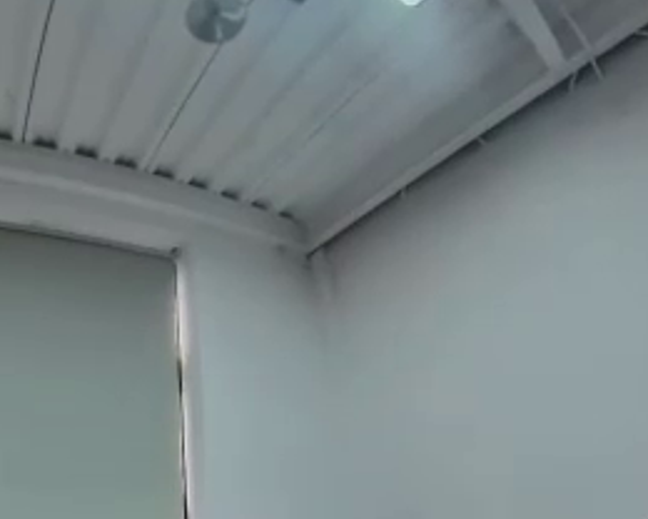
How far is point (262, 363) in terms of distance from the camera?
2.374 meters

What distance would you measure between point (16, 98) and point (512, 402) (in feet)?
9.956

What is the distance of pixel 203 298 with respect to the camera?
2.268 m

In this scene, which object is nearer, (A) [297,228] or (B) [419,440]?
(B) [419,440]

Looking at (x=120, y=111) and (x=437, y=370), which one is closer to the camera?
(x=120, y=111)

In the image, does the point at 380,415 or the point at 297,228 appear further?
the point at 297,228

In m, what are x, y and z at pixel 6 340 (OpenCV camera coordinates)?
(-1.583, 0.333, 1.432)

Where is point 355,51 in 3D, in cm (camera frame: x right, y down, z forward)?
(21.3, -106.8, 205.1)

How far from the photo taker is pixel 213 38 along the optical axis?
52.98 inches

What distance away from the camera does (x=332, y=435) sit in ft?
8.392

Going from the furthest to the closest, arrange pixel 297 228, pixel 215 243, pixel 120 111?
pixel 297 228 → pixel 215 243 → pixel 120 111

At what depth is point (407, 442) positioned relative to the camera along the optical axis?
7.526 feet

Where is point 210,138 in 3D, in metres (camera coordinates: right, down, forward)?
(-0.630, -0.750, 2.274)

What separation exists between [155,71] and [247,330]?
159.2 cm

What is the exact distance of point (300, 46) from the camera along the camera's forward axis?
1943 millimetres

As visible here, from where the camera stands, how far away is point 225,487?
176.1 centimetres

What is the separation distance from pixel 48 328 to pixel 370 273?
2187 millimetres

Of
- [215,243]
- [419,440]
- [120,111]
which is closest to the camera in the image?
[120,111]

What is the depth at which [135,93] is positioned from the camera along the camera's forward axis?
72.53 inches

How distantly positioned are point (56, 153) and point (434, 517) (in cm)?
311.0

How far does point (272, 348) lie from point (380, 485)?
1.153m

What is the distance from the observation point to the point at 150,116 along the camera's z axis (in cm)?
198.8

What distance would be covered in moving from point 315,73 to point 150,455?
2.276m
